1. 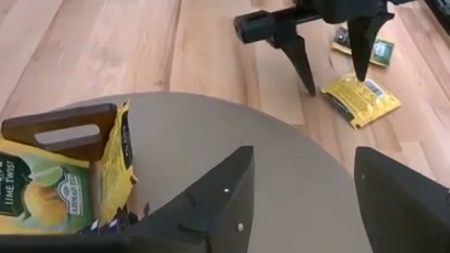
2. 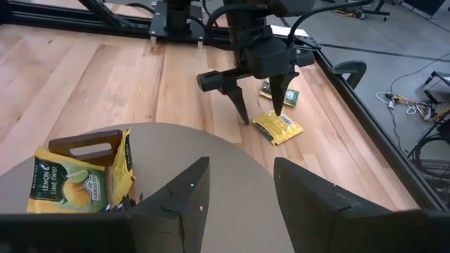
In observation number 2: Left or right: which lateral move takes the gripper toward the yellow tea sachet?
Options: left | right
left
